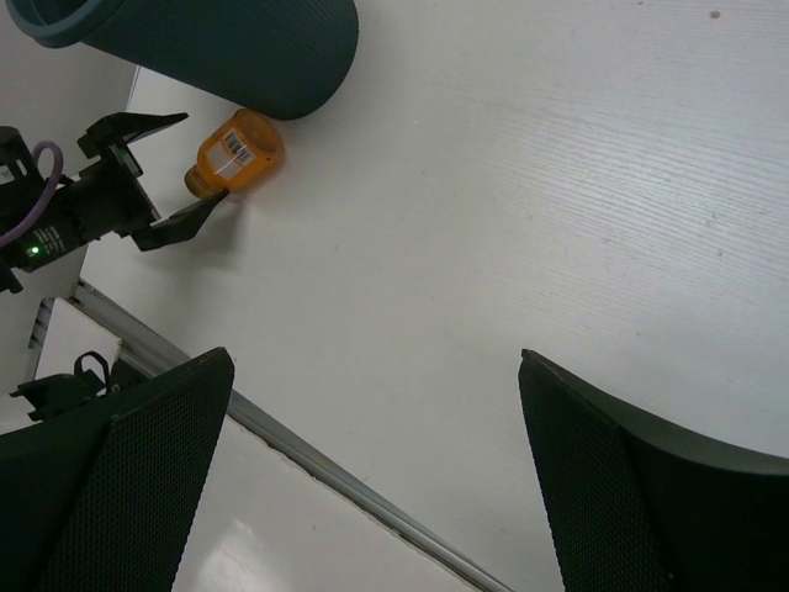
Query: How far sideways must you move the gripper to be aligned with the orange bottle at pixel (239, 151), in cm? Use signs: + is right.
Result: -16.2
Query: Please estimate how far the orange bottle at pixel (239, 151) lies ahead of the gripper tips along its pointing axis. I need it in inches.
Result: 14.5
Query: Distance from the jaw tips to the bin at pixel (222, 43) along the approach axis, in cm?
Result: 33.6
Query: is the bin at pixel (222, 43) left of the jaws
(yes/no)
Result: yes
